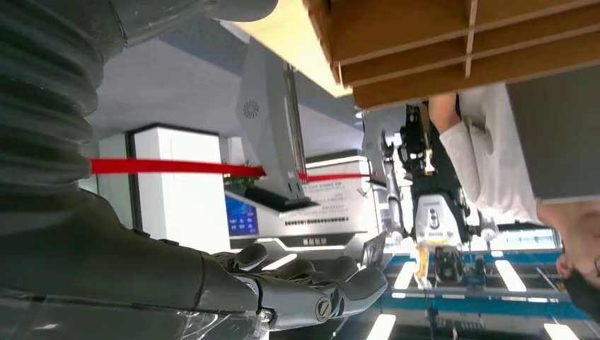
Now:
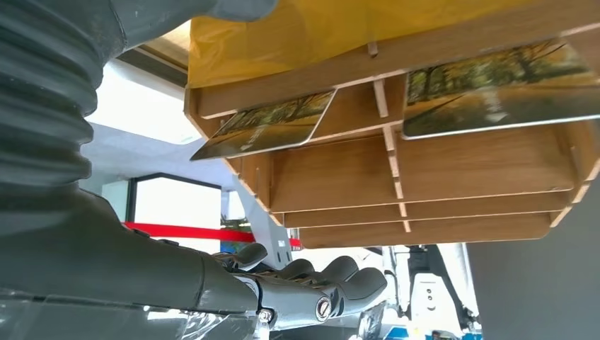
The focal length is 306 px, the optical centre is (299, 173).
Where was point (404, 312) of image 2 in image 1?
[408, 233]
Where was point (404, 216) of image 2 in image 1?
[469, 52]
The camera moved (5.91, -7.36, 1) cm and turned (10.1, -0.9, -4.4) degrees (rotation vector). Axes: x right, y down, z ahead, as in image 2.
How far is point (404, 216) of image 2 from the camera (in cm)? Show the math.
Match in image 1: (469, 52)
Lens distortion: small
Without the rotation = (469, 52) rotated by (-10.1, 0.9, 4.4) degrees = (473, 123)
Disparity in y = 123 - 216 = -93 px
Pixels from centre = 123 - 173 = -50 px
Depth = (focal length · move down - pixels from centre · move ahead) / disparity = (306 · (-7.36) - (-50) · 1) / (-93) = (-2252.16 - (-50)) / (-93) = -2202.16 / (-93) = 23.7 cm
